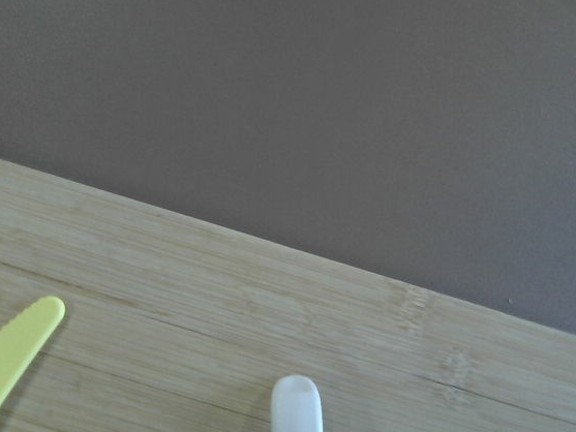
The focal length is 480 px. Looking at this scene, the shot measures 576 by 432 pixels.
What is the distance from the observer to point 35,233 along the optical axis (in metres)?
0.179

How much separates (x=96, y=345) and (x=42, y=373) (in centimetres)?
1.9

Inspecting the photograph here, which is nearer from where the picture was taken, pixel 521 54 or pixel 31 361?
pixel 31 361

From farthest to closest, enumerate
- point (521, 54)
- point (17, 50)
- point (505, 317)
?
point (521, 54) > point (17, 50) > point (505, 317)

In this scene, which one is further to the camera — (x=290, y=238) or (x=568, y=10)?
(x=568, y=10)

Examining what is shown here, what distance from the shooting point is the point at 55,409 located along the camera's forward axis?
161 millimetres

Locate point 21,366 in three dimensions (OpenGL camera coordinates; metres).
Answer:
(-0.089, -0.051, -0.161)

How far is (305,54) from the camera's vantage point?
0.231 metres

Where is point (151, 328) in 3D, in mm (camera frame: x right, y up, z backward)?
(-49, -40, -172)

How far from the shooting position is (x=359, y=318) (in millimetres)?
182

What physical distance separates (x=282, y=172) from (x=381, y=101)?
5.9 centimetres

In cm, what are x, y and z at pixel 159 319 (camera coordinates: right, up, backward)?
(-4.6, -3.8, -17.3)

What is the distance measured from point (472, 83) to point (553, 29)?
60mm

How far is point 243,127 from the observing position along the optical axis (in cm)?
21.6

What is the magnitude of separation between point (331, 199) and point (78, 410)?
0.411 feet

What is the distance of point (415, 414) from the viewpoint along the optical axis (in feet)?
0.568

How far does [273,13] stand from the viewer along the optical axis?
0.773ft

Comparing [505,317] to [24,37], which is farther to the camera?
[24,37]

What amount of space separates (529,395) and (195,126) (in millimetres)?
175

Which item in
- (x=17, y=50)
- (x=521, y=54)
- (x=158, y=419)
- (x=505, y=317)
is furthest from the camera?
(x=521, y=54)

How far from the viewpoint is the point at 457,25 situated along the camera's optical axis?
9.60 inches

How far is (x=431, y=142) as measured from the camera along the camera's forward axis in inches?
8.77

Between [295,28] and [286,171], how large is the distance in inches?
2.92
